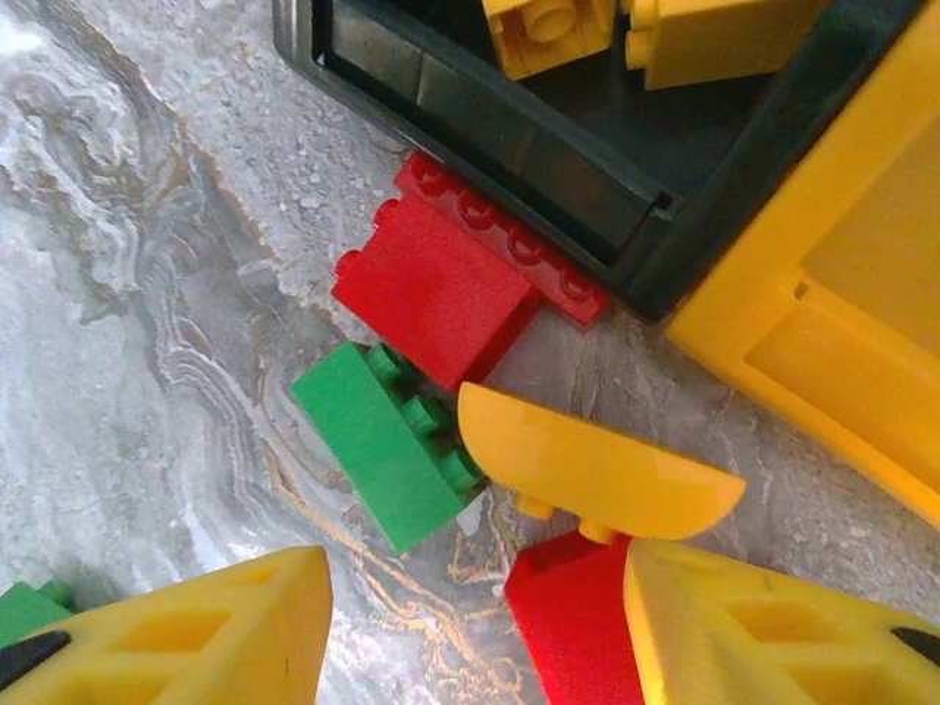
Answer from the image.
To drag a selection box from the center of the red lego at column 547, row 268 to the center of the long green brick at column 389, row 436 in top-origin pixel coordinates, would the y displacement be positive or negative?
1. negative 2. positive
2. positive
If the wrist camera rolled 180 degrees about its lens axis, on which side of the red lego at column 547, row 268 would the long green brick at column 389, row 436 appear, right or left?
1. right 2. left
1. right
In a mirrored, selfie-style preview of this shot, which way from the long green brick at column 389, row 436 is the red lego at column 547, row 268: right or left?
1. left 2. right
1. left
